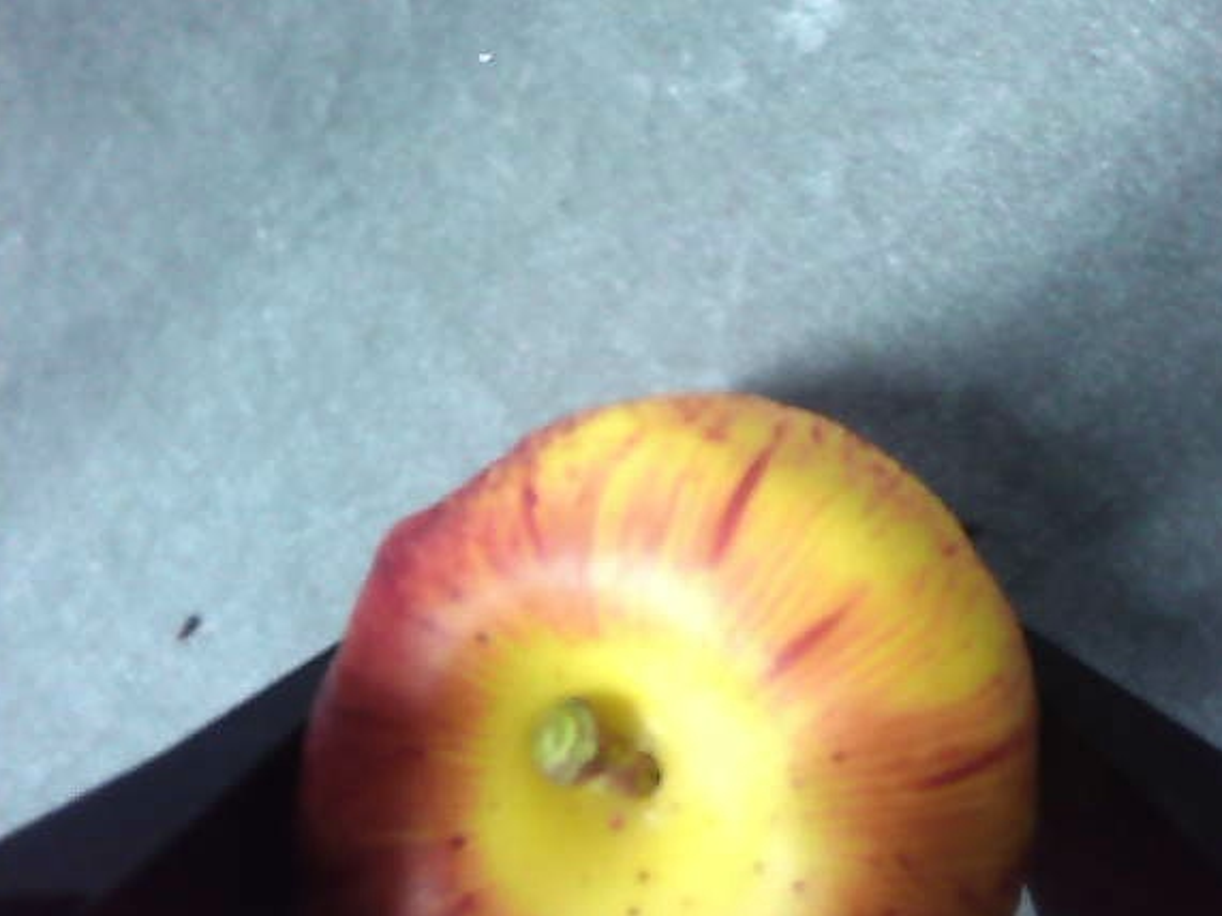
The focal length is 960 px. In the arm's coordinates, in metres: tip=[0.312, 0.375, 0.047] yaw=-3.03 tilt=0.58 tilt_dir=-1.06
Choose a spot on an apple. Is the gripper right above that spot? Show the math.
Apple: at (690, 688)
Spot straight below the gripper: (692, 637)
Offset right in the image ≈ 0.011 m
Offset up in the image ≈ 0.001 m
Image right, in the arm's axes = (cos(yaw), sin(yaw)) = (cos(-3.03), sin(-3.03)) = (-0.994, -0.111)
Image up, in the arm's axes = (-sin(yaw), cos(yaw)) = (0.111, -0.994)
Move = offset right · image right + offset up · image up = 0.011 · (-0.994, -0.111) + 0.001 · (0.111, -0.994) = (-0.011, -0.002) m
Target = tip + move = (0.312, 0.375) + (-0.011, -0.002) = (0.301, 0.373) m
Distance to move = √((-0.011)² + (-0.002)²) = 0.011 m
Lined up (within 0.02 m)? 0.011 < 0.02, so yes
